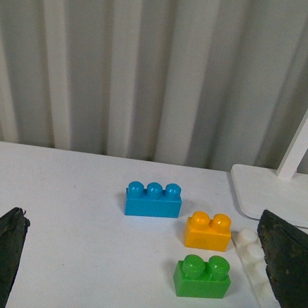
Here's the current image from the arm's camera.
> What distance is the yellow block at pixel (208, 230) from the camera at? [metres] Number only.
0.434
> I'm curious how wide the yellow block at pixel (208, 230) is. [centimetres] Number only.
7.0
